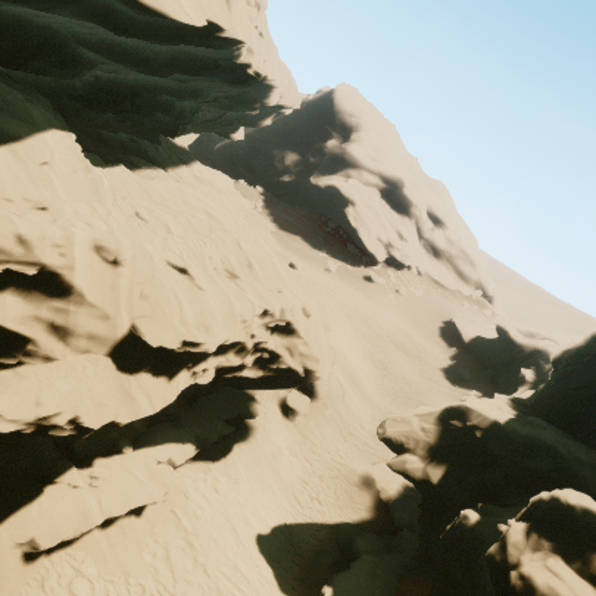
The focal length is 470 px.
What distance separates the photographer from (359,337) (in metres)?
41.0

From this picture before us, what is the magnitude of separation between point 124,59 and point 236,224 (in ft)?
23.7

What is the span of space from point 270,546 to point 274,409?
26.2 feet

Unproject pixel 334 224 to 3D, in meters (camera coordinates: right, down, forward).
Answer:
(5.11, -9.50, 61.48)

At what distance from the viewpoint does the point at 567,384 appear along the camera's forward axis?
19.9 m

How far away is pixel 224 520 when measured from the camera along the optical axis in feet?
56.0

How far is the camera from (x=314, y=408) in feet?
89.4

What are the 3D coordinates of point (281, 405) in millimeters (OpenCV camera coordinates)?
(-739, 5903, 25953)

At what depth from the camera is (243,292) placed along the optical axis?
59.3 ft

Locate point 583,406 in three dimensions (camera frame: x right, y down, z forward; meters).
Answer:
(12.18, 4.66, 18.43)

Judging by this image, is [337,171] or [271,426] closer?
[271,426]

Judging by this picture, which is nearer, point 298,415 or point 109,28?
point 109,28

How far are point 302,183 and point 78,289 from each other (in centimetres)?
5658

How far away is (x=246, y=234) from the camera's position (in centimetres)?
2160

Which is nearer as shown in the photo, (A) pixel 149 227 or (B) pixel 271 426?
(A) pixel 149 227

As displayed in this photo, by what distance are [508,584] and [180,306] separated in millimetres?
11345

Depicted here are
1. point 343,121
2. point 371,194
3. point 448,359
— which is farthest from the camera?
point 343,121

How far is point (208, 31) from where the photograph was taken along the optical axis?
13413mm

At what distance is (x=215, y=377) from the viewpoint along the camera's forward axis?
18596 mm

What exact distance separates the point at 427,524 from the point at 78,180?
1633 centimetres

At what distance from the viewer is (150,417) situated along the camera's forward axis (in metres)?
18.6

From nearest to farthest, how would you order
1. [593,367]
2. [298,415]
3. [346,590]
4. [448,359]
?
[346,590]
[593,367]
[298,415]
[448,359]

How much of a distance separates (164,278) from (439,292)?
54703 millimetres
